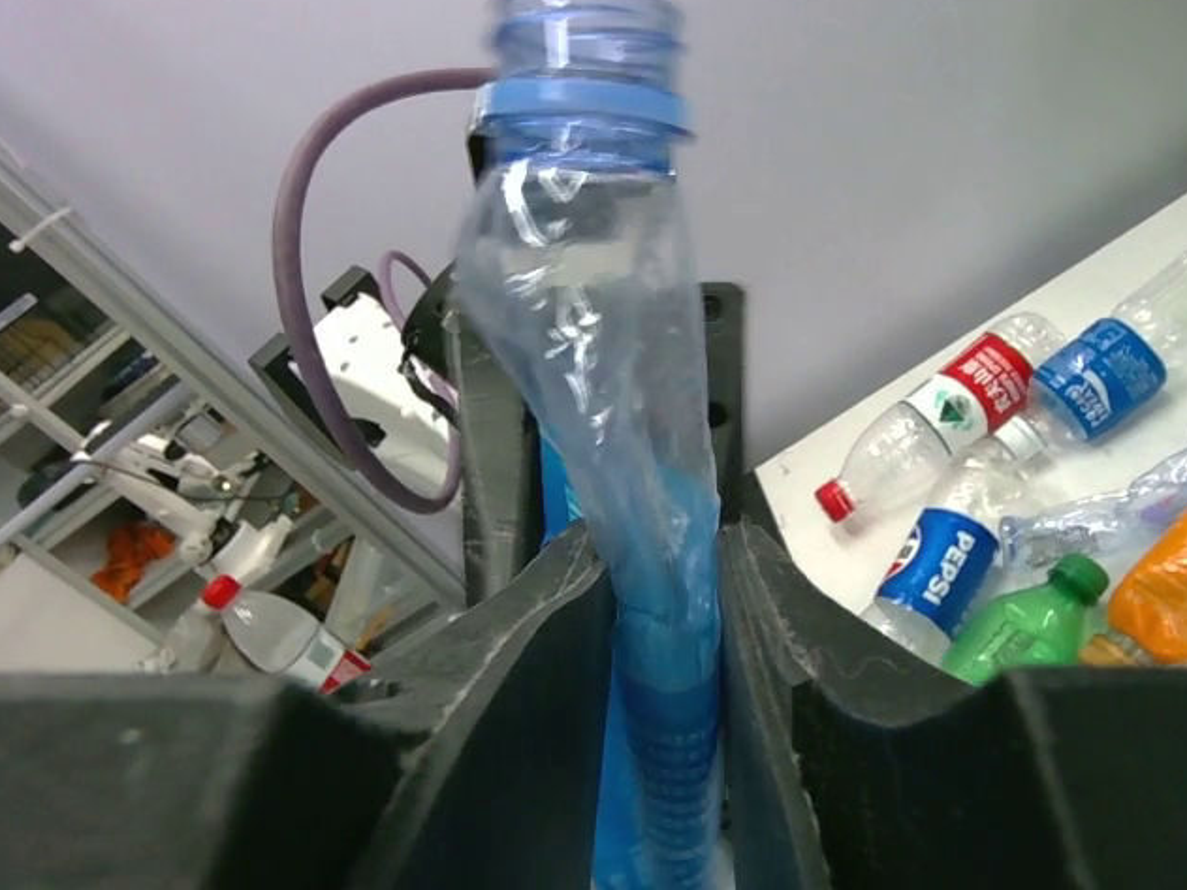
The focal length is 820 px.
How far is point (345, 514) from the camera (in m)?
0.790
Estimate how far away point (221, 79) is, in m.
0.617
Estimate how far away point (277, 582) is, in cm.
134.0
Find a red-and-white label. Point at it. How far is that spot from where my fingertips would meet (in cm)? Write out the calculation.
Where the fingertips would meet: pixel (664, 537), depth ≈ 14.9 cm
Red-and-white label: pixel (965, 399), depth ≈ 62.8 cm
Forward = object depth − fingertip depth = 62.8 − 14.9 = 47.9 cm
Right of the fingertips ≈ 22.2 cm
Down from the fingertips ≈ -4.7 cm
Distance = √(forward² + right² + down²) = √(47.9² + 22.2² + (-4.7)²) = 53.0 cm
